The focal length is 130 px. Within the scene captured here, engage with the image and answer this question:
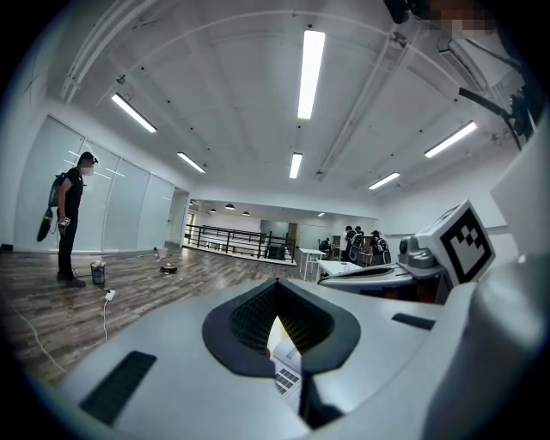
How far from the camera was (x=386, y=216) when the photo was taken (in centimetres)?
450.7

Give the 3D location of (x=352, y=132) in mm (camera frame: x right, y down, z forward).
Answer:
(1786, -1986, 2463)

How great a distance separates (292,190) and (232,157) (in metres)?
2.61

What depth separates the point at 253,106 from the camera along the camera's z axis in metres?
2.35

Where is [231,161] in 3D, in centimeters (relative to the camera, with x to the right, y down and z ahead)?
(-174.6, -218.8, 472.9)

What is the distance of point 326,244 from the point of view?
5200 mm

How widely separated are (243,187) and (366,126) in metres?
4.50

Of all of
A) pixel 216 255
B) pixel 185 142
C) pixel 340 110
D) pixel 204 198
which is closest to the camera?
pixel 340 110

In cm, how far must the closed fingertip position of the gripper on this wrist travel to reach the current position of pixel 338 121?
341.3

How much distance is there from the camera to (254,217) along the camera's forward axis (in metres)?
5.61

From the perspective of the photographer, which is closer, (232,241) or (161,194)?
(161,194)

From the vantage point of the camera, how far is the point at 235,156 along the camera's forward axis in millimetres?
4347

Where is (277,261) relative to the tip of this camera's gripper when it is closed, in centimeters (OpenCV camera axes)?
(2.8, 160.8, 464.3)

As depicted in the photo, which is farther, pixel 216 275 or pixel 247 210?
pixel 247 210

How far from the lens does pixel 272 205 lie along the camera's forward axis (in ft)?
16.53

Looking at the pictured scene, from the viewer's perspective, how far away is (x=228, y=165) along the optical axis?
16.484ft

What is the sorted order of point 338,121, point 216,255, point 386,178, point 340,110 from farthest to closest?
point 216,255, point 386,178, point 338,121, point 340,110

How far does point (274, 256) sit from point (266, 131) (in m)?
4.43

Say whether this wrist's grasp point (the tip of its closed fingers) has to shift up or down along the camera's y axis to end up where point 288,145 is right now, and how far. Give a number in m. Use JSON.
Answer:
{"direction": "up", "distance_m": 2.153}

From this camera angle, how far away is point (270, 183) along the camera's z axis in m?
5.10

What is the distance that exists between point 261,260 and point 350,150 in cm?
461.1

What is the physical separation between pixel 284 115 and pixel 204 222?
213.37 inches

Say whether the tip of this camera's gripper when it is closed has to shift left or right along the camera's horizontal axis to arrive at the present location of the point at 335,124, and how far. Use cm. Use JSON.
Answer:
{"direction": "right", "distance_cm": 134.1}

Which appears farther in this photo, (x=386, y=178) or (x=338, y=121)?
(x=386, y=178)

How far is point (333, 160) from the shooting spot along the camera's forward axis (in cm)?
371.1

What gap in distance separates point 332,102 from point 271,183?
351.9 cm

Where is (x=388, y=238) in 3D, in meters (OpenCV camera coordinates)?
(4.591, 0.850, 4.303)
